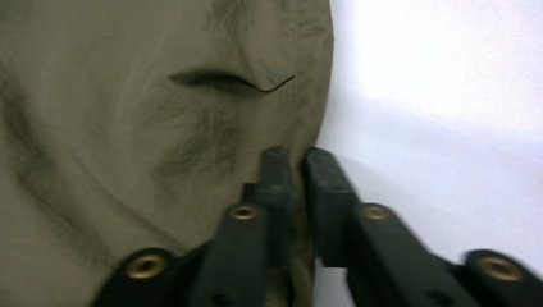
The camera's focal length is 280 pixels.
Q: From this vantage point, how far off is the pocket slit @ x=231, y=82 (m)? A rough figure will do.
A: It's 0.15 m away.
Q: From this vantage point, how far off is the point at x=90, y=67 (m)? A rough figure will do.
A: It's 0.16 m away.
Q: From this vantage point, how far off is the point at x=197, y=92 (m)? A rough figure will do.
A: It's 0.14 m away.
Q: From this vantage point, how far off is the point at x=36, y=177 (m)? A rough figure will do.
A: It's 0.14 m away.
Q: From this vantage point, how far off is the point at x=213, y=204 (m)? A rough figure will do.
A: It's 0.12 m away.
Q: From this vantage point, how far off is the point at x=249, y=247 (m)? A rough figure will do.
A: It's 0.06 m away.
